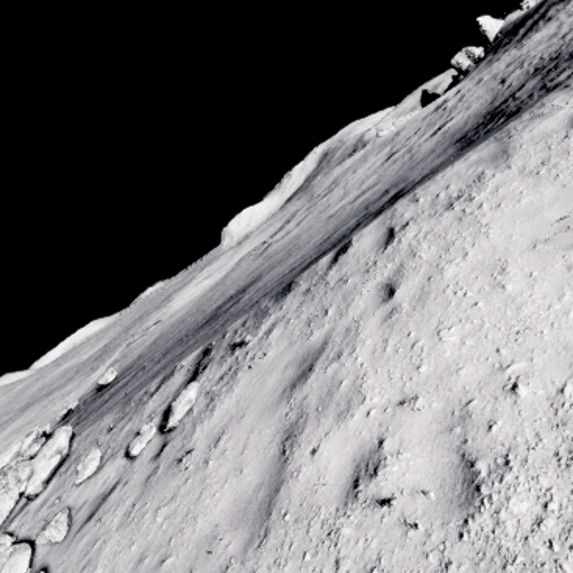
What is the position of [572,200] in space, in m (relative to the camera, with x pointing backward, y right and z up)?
(-5.45, 3.31, 1.00)

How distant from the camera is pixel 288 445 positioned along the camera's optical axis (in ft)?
18.3

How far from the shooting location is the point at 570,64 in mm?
11345

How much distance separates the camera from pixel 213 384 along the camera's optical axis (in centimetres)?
804

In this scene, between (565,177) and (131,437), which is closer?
(565,177)

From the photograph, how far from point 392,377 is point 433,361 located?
477 millimetres

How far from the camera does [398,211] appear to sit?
7.77 metres

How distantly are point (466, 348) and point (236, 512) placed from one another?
288cm

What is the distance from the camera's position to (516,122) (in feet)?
27.3

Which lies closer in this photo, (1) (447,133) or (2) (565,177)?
(2) (565,177)

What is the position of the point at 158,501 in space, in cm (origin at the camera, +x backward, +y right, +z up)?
(-672, -158, -267)

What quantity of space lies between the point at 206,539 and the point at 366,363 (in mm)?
2421

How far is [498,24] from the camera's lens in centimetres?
5238

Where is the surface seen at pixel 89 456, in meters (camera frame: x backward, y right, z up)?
(-8.83, -3.20, -2.75)

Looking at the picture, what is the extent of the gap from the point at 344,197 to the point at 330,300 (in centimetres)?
1403

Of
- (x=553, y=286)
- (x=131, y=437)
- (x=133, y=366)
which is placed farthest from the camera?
(x=133, y=366)

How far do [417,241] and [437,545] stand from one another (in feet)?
13.3

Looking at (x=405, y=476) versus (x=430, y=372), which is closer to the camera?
(x=405, y=476)

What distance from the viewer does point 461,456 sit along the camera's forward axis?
3942mm

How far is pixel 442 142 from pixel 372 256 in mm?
9577

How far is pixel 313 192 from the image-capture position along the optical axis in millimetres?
28339

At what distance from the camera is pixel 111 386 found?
1527 centimetres

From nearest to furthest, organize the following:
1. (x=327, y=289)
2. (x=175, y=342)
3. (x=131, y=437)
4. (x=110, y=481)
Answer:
(x=327, y=289), (x=110, y=481), (x=131, y=437), (x=175, y=342)
